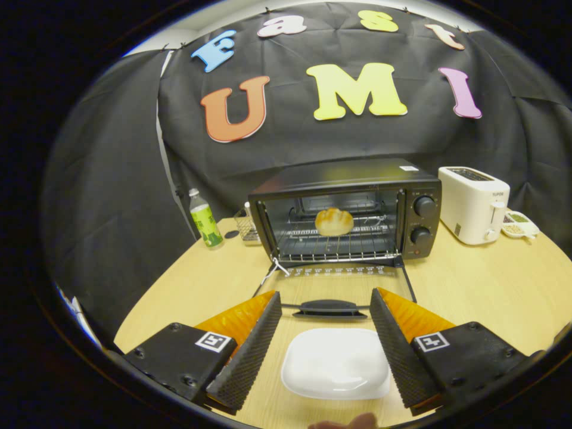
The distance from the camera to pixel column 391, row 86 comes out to 49.4 centimeters.
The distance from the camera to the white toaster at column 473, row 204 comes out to 25.3 centimeters.
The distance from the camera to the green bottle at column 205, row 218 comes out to 53.2 centimeters.
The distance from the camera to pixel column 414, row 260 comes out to 32.5 centimeters.
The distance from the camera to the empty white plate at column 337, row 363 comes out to 17.5 centimeters.
